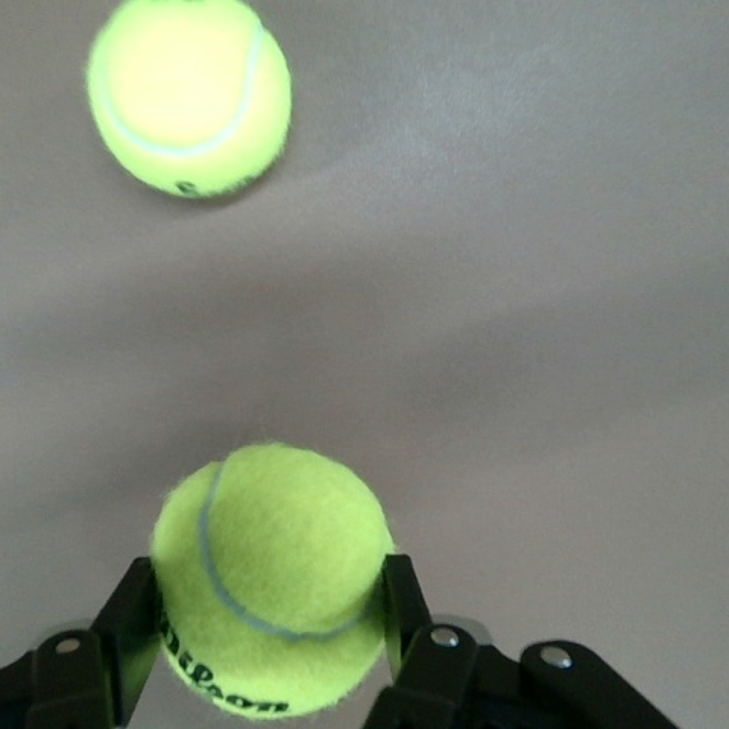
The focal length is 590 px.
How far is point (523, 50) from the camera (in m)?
0.220
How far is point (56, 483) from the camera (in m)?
0.278
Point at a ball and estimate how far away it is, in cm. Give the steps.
Location: (272, 577)
Edge pixels: (161, 595), (381, 567)
Apparent span = √((381 − 161)² + (595 − 567)²) = 222 px
Actual span ≈ 5.3 cm
Distance from the camera = focal length × actual span ÷ apparent span = 590 × 5.3 ÷ 222 = 14.1 cm
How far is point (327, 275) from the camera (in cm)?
24.6
